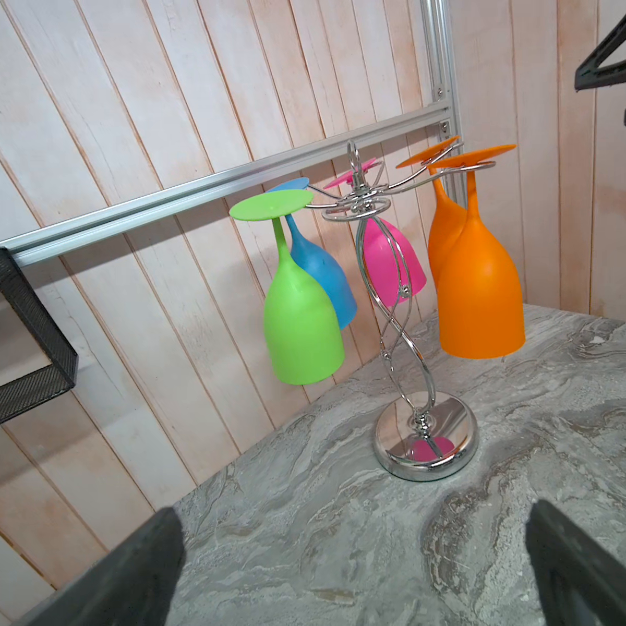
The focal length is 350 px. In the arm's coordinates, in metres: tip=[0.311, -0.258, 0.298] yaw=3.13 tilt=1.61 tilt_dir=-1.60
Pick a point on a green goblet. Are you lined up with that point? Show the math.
Green goblet: at (299, 314)
Where the gripper would land if lowered straight down: below the image
Error right in the image ≈ -0.063 m
Error up in the image ≈ 0.256 m
Image right, in the arm's axes = (cos(yaw), sin(yaw)) = (cos(3.13), sin(3.13)) = (-1.000, 0.012)
Image up, in the arm's axes = (-sin(yaw), cos(yaw)) = (-0.012, -1.000)
Move = error right · image right + error up · image up = -0.063 · (-1.000, 0.012) + 0.256 · (-0.012, -1.000) = (0.060, -0.257) m
Goal = tip + move = (0.311, -0.258) + (0.060, -0.257) = (0.371, -0.515) m
Length of the move = √(0.060² + (-0.257)²) = 0.264 m
Lined up (within 0.02 m)? 0.264 ≥ 0.02, so no
